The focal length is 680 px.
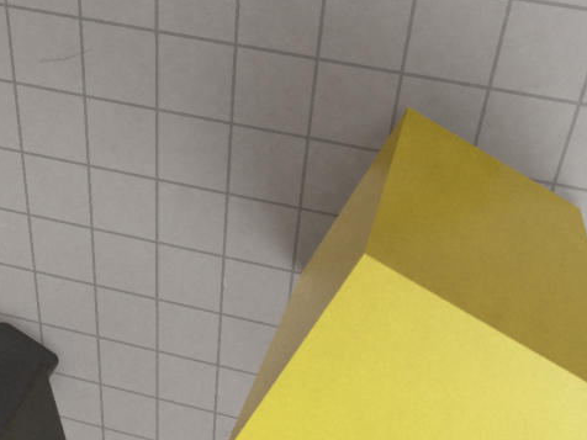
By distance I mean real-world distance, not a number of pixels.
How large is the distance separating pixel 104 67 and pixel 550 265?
12.2cm

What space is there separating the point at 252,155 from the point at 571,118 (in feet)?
0.264

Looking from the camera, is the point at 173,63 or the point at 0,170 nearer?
the point at 173,63

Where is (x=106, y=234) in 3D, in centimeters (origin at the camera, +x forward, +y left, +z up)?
(20.8, 5.6, -0.4)

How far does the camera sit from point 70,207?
0.206 meters

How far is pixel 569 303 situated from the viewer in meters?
0.124

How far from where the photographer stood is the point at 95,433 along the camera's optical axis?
25.1 centimetres

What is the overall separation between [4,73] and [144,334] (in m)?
0.090

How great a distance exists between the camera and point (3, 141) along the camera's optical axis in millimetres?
201

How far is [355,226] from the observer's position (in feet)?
0.442

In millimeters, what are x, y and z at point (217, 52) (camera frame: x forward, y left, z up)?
(173, 19, 42)

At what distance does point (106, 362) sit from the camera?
0.764 feet

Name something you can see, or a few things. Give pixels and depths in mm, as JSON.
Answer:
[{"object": "block", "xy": [435, 346], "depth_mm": 109}]

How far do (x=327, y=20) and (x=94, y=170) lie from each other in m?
0.081

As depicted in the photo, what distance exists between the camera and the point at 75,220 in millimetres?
208

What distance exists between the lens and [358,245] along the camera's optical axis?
0.116 m
